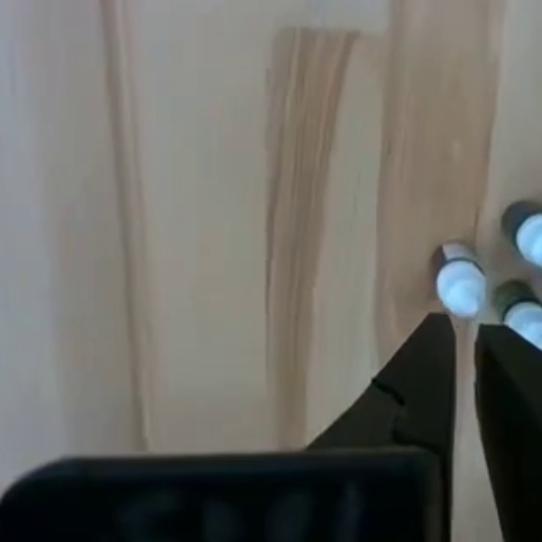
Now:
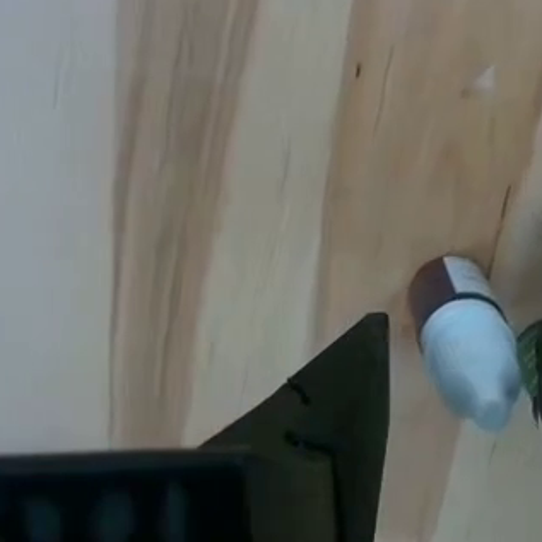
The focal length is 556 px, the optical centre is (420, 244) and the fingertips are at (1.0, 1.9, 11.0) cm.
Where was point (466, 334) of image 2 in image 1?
[458, 279]
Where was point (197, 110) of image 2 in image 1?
[307, 184]
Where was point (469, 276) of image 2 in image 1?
[457, 251]
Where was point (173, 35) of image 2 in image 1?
[293, 148]
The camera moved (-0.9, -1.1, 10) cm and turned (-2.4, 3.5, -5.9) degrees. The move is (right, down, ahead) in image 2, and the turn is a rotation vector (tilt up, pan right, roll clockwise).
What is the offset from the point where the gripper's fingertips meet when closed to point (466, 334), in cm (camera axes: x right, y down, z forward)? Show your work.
Match in image 1: (458, 279)
Lens distortion: small
Without the rotation = (458, 279) rotated by (2.4, -3.5, 5.9) degrees = (421, 258)
Disparity in y = 258 - 334 = -76 px
Pixels from centre = 258 - 244 = 14 px
Depth = (focal length × move down - pixels from centre × move ahead) / disparity = (556 × (-1.1) - 14 × 10) / (-76) = (-611.6 - 140) / (-76) = -751.6 / (-76) = 9.9 cm
Right of the camera = (x - centre x) × depth / focal length = (466 - 420) × 9.9 / 556 = 0.8 cm
Down from the camera = (y - centre y) × depth / focal length = (334 - 244) × 9.9 / 556 = 1.6 cm
Offset = (right, down, depth) - fingertips = (0.8, 1.6, 9.9) - (1.0, 1.9, 11.0) = (-0.2, -0.3, -1.1) cm
Is that point where the fingertips would close? yes
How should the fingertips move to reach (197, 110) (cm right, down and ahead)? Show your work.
Match in image 1: (307, 184)
Lens distortion: small
Without the rotation = (307, 184) rotated by (2.4, -3.5, 5.9) degrees = (279, 146)
Disparity in x = 279 - 197 = 82 px
Pixels from centre = 279 - 420 = -141 px
Depth = (focal length × move right - pixels from centre × move ahead) / disparity = (556 × (-0.9) - (-141) × 10) / 82 = (-500.4 - (-1410)) / 82 = 909.6 / 82 = 11.1 cm
Right of the camera = (x - centre x) × depth / focal length = (197 - 420) × 11.1 / 556 = -4.5 cm
Down from the camera = (y - centre y) × depth / focal length = (110 - 244) × 11.1 / 556 = -2.7 cm
Offset = (right, down, depth) - fingertips = (-4.5, -2.7, 11.1) - (1.0, 1.9, 11.0) = (-5.5, -4.6, 0.1) cm
Is that point where the fingertips would close? no
